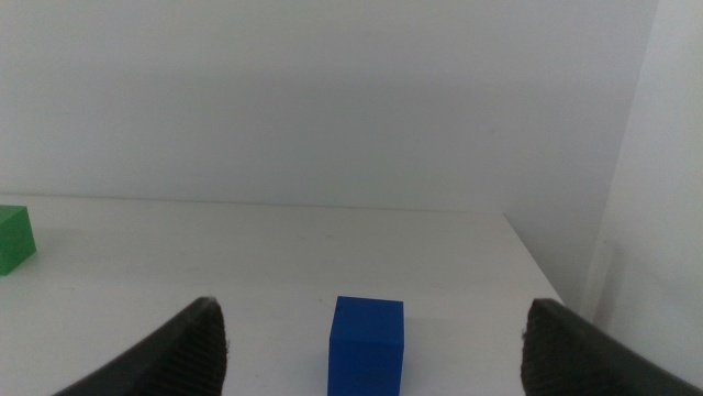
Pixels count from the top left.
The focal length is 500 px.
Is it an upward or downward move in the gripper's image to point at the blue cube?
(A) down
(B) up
A
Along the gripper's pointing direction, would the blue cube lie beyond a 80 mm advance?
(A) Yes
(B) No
A
